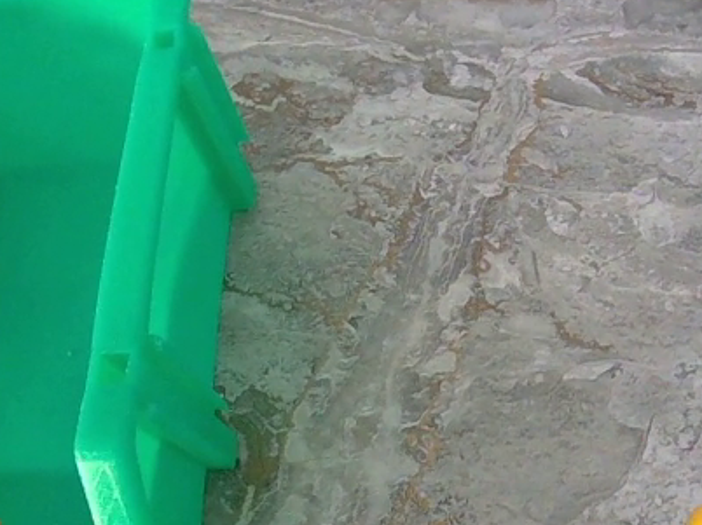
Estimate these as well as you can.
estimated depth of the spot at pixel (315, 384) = 8 inches.
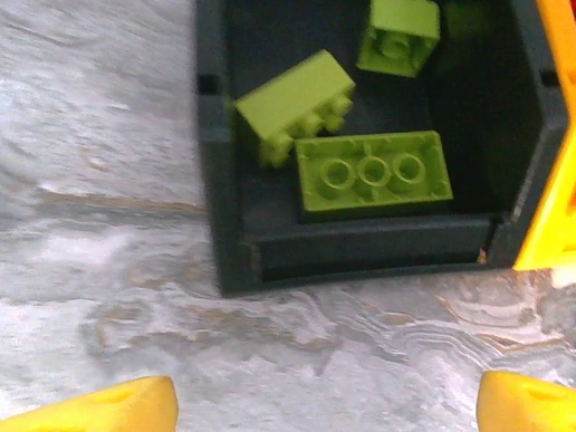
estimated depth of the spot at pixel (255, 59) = 9 inches.
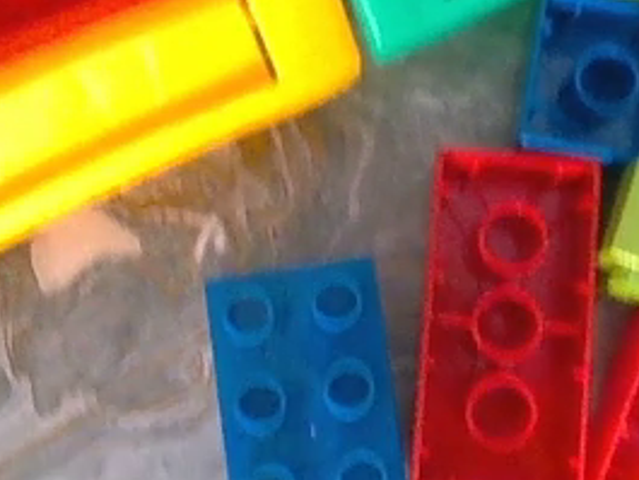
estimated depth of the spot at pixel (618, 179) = 7 inches.
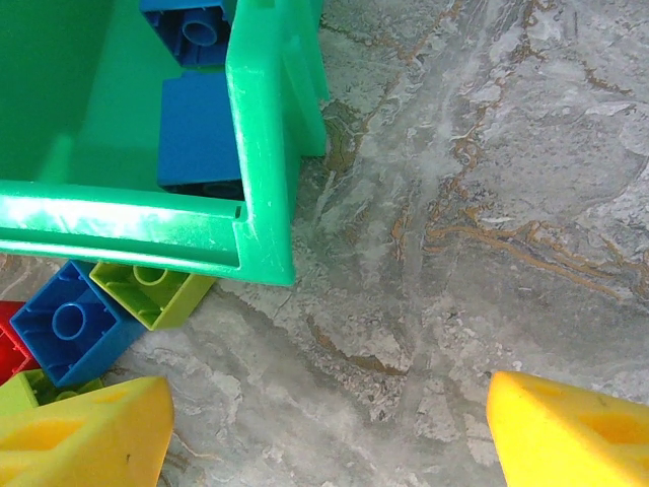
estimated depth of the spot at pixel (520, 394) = 3 inches.
